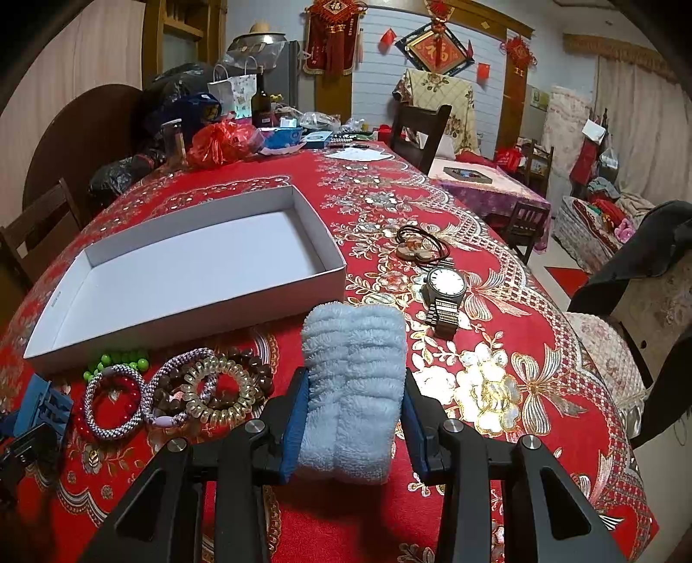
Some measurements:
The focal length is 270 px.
### Figure out the depth difference between the pendant located at column 418, row 248 and the closer fluffy pale blue scrunchie located at column 353, row 386
About 0.160 m.

### Figure out the depth difference between point column 237, row 418 and the closer point column 434, row 424
About 0.045 m.

### Figure out the depth difference between the metal wristwatch located at column 446, row 290 and the closer point column 325, row 494
About 0.096 m.

### Figure out the depth difference between point column 441, row 117 and the closer point column 513, row 470
About 0.482 m.

### Figure out the depth difference between point column 357, row 127 and the closer point column 461, row 268
About 0.703 m.

